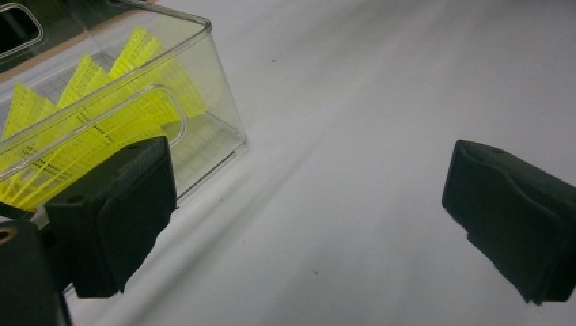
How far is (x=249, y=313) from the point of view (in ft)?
0.418

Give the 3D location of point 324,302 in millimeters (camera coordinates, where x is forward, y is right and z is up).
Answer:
(126, 15, -59)

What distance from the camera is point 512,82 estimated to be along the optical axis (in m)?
0.199

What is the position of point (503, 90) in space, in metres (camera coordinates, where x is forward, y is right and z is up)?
(0.195, 0.143, 0.049)

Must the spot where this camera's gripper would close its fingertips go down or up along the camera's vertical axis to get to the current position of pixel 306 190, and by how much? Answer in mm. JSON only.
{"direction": "down", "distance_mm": 20}

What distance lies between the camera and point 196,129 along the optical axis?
0.519 feet

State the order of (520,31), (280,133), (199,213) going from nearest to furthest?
1. (199,213)
2. (280,133)
3. (520,31)

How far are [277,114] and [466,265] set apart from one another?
0.474 feet

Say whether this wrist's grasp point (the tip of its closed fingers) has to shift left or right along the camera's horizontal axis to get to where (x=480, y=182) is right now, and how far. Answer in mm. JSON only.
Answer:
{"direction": "right", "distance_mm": 44}

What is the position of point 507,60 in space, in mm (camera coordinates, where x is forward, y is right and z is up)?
(214, 161, 75)

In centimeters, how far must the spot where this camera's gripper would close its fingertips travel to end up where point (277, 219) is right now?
6.0

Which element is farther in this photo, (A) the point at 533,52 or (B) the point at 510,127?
(A) the point at 533,52

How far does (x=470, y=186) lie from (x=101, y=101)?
0.423ft

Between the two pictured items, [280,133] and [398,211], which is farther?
[280,133]

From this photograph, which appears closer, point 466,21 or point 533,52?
point 533,52

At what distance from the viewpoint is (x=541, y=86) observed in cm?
19.2

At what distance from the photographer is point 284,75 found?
246 mm

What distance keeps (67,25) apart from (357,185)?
0.336 m

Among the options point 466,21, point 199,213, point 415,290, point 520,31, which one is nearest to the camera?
point 415,290

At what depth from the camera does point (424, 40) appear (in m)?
0.249

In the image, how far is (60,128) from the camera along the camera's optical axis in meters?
0.107

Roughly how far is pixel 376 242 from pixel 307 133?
0.279 feet

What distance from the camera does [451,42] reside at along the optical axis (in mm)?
240

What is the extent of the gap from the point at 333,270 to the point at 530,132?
0.463 feet

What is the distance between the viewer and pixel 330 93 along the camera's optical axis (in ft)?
0.721

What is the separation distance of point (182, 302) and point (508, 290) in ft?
0.456

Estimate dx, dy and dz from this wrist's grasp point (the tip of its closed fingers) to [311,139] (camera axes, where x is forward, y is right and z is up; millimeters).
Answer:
(84, 11, 11)
